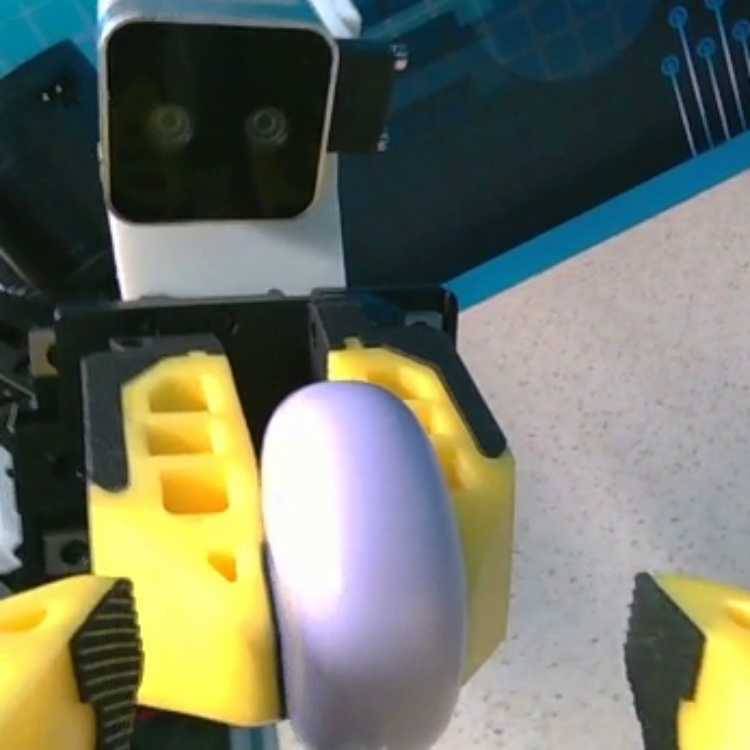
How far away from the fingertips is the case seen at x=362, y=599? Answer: 0.3 cm
